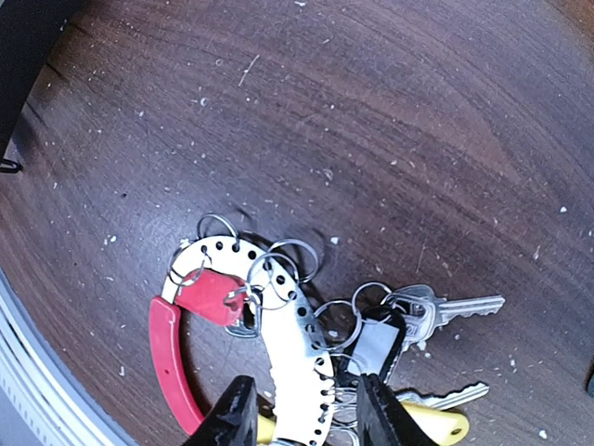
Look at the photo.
I'd like the distance from the camera to point (336, 36). Reply in plain English.
Approximately 0.130 meters.
How far away does point (65, 123) sit from the point where this was shot? Reply in plain English.
About 0.166 meters.
How far is point (484, 93) from me, looking through this camera? Reply in plain English.
Its depth is about 0.118 meters.
Is point (361, 146) at less than 0.2 meters from the camera?
yep
What's the depth of point (481, 269) in this frame? Reply in plain English.
About 0.120 meters from the camera.
Which of point (469, 92) and point (262, 388) is at the greater distance from the camera? Reply in plain English.
Point (262, 388) lies farther out.
